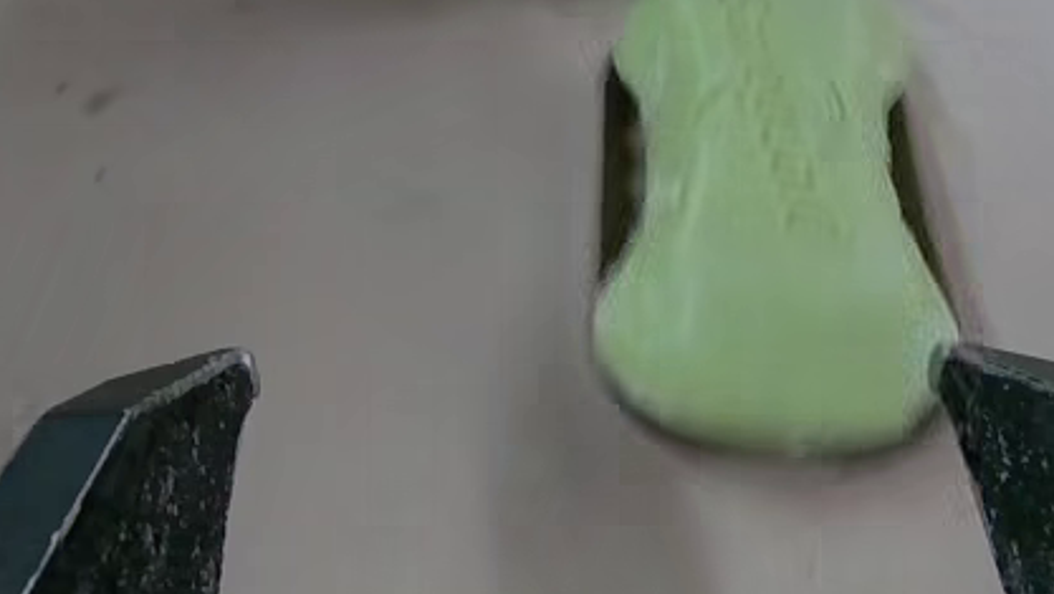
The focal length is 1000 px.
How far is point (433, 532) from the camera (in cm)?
14.6
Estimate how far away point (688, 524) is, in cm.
14.6
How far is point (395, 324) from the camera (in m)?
0.168
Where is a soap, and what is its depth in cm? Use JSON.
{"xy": [772, 206], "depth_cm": 15.1}
